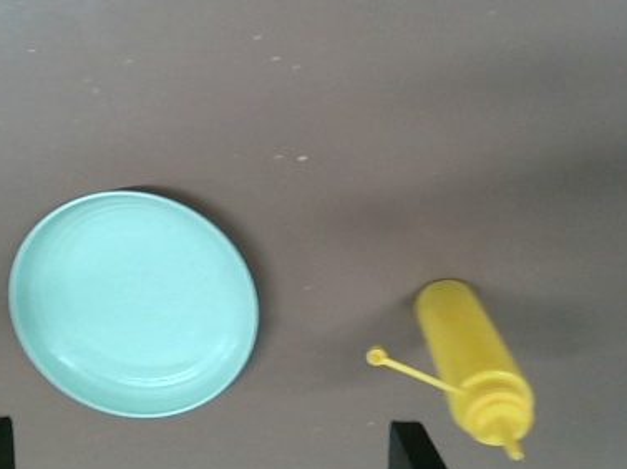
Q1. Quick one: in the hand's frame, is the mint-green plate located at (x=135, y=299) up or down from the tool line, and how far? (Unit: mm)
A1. Down 64mm

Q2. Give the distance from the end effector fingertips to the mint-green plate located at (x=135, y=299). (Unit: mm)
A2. Around 379mm

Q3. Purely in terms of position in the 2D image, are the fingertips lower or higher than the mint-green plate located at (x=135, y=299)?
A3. Lower

